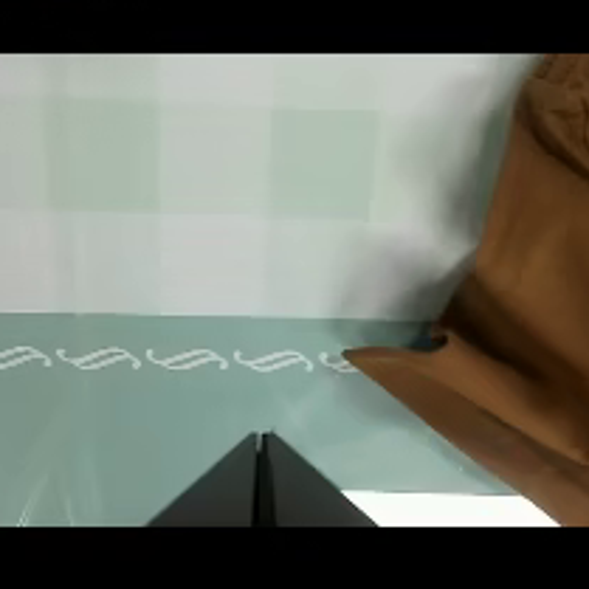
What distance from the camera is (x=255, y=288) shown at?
268 millimetres

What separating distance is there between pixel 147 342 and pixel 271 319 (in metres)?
0.054

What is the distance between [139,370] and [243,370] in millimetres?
45

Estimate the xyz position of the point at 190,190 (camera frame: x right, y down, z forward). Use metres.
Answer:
(-0.041, -0.040, 0.251)

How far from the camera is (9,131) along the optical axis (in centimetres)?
23.4

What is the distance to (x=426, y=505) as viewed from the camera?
0.317m

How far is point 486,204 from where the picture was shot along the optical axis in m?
0.272

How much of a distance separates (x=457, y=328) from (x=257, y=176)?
110mm

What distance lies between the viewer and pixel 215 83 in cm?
23.9

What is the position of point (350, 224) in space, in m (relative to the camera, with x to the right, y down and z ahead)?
(0.023, -0.028, 0.264)

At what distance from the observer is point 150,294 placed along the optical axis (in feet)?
0.857

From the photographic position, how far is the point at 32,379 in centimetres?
26.9

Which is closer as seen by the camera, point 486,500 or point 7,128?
point 7,128

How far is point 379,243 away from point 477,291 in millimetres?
49

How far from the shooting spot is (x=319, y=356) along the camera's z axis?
28.3 centimetres

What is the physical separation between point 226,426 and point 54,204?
0.396 feet

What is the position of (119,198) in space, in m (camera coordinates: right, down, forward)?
(-0.068, -0.037, 0.248)

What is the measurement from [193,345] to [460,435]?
13.2 cm

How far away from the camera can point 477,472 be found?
315 mm
